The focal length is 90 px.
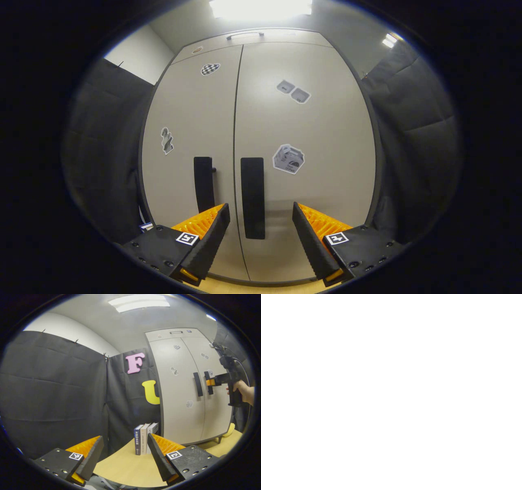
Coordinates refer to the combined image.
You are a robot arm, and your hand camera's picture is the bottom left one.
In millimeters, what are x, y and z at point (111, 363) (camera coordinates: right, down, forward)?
(-296, -512, 1298)

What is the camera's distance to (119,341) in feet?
7.21

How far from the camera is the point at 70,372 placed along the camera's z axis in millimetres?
725

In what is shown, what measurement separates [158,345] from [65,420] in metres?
1.05

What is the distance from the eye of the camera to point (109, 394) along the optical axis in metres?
1.19

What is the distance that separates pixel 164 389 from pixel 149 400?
0.54 metres

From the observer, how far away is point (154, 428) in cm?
60.5

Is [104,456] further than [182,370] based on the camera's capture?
Yes

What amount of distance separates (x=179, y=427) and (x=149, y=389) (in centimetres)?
67.3

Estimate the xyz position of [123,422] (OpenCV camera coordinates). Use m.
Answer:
(-0.093, 0.470, 1.106)

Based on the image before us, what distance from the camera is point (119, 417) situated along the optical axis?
3.717ft

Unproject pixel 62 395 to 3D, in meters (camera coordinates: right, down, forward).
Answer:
(-0.621, 0.030, 0.622)

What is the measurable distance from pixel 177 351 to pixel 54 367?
40.40 inches

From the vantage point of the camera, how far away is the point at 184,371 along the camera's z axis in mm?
434

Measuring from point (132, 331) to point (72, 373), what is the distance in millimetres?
2044

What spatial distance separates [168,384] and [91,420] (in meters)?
0.86

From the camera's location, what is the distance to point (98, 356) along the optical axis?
46.81 inches

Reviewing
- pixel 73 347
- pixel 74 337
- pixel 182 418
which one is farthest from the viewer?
pixel 74 337

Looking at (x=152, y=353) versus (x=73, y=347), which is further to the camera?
(x=73, y=347)

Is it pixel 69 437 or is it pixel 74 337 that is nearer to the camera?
pixel 69 437

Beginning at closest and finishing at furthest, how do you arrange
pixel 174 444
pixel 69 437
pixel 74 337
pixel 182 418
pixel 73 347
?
pixel 174 444, pixel 182 418, pixel 69 437, pixel 73 347, pixel 74 337

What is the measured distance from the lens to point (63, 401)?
2.045 feet

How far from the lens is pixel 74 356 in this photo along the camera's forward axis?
30.80 inches
